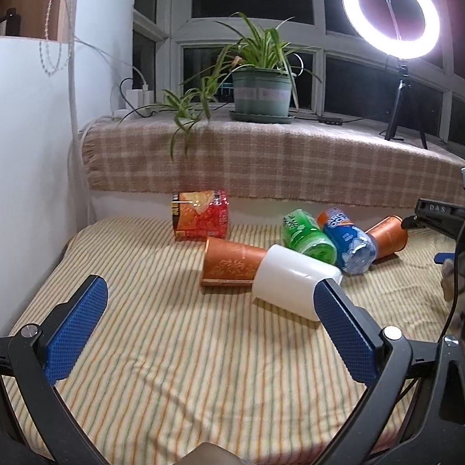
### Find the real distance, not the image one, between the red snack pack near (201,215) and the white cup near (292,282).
0.198 m

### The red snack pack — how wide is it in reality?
0.094 m

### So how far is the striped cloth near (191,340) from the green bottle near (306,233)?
0.220 m

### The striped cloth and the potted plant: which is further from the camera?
The potted plant

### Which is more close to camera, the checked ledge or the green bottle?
The green bottle

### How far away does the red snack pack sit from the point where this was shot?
0.412 m

